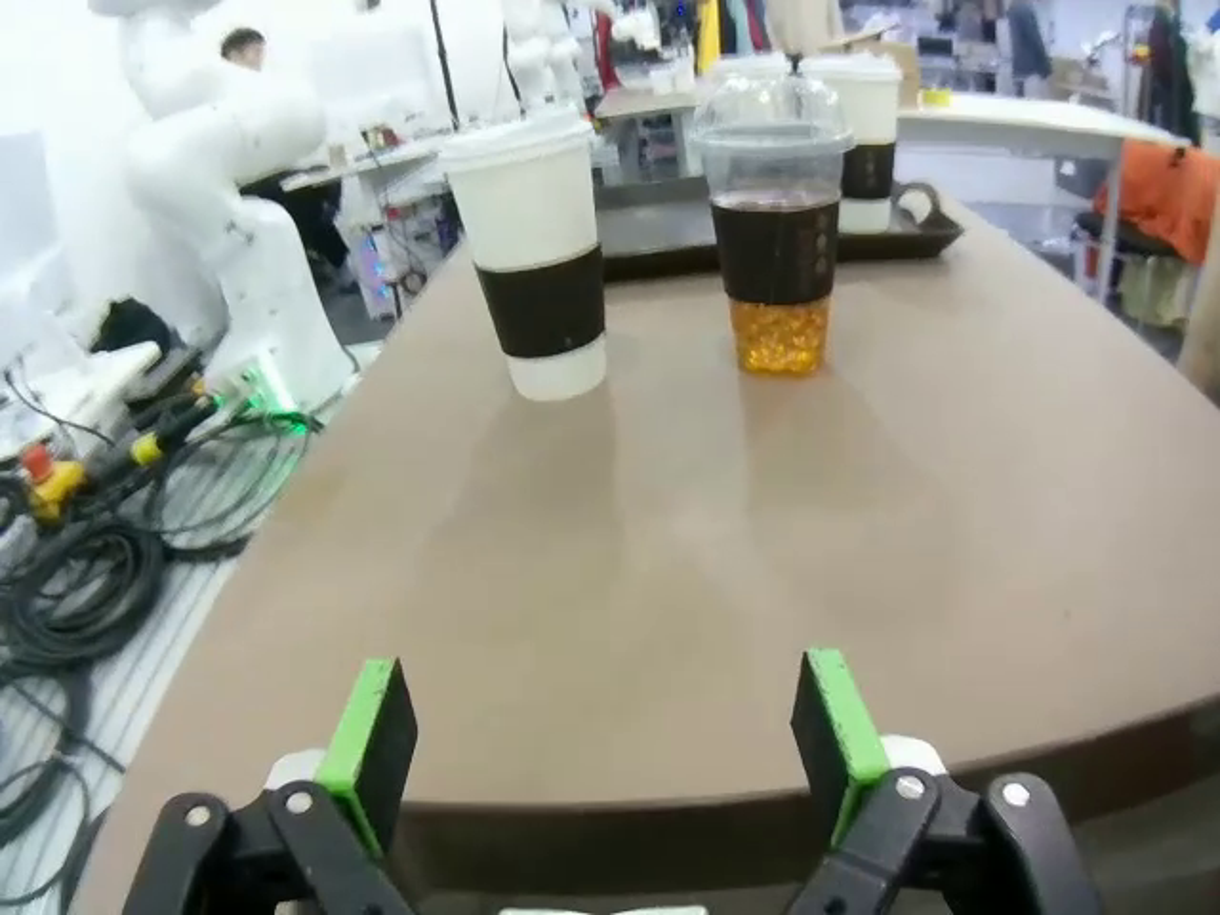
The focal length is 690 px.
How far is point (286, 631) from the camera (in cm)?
28.4
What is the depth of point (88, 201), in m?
2.27
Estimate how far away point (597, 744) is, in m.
0.22
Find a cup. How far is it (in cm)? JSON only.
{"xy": [523, 172], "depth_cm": 33.0}
